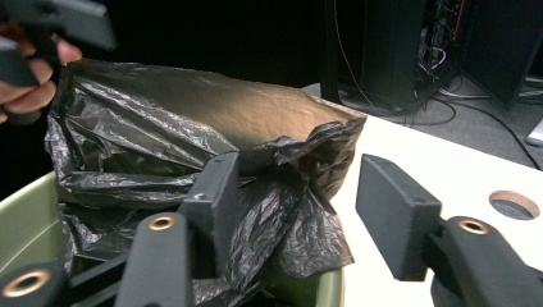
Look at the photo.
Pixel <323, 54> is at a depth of 159 centimeters.
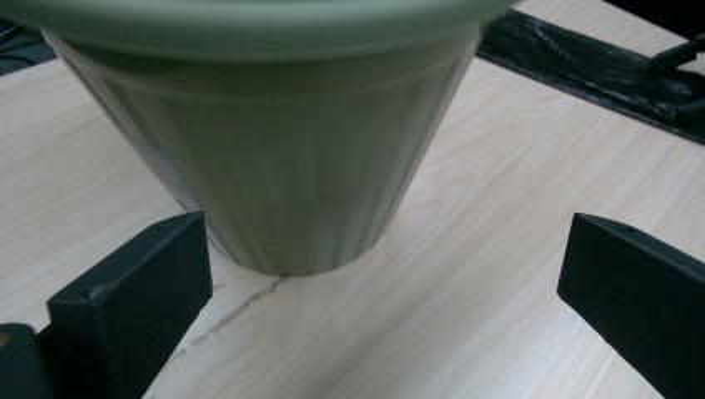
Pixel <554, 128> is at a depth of 36 centimeters.
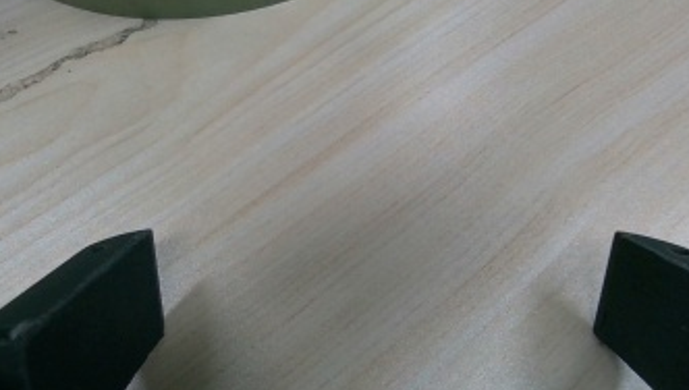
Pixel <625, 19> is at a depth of 14 centimeters.
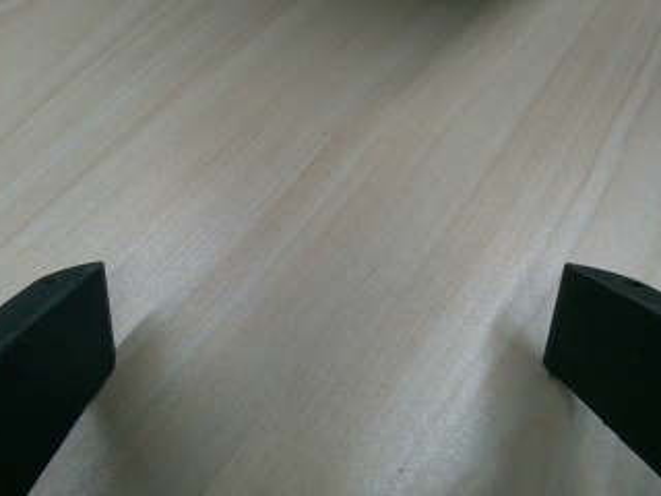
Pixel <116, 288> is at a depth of 10 centimeters.
